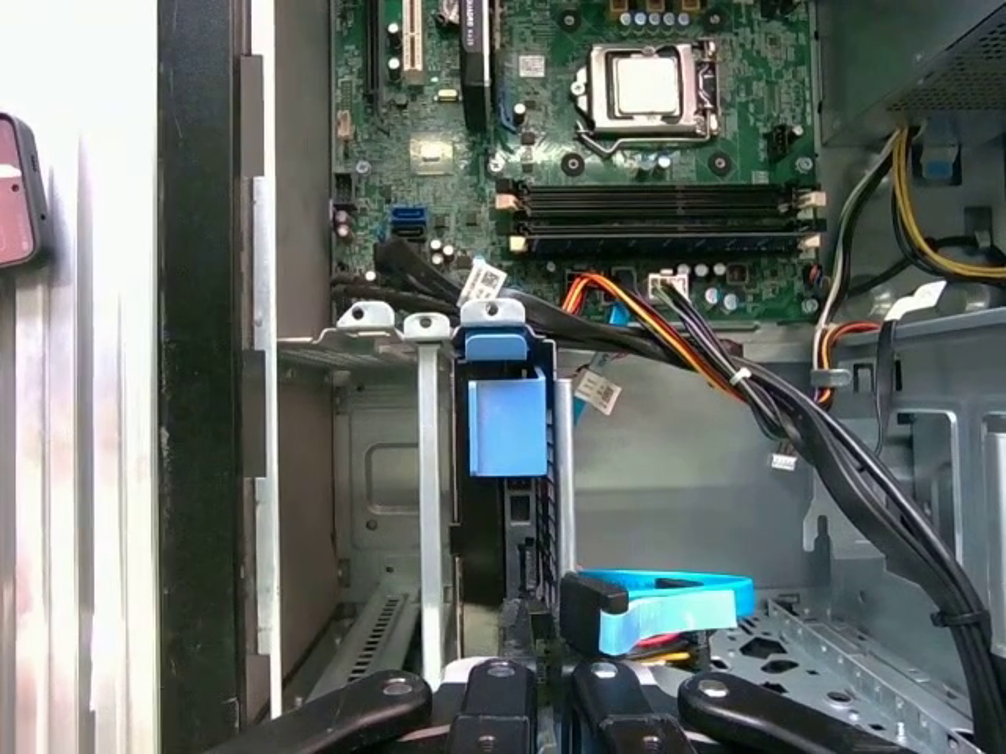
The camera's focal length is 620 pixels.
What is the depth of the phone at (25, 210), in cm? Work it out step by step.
True size ≈ 7.3 cm
Edge pixels: (25, 124), (25, 263)
Size in the image = 263 - 124 = 139 px
Depth = focal length * true size / size in the image = 620 * 7.3 / 139 = 32.6 cm
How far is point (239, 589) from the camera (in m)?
0.149
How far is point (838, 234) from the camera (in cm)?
30.8
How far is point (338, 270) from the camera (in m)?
0.301
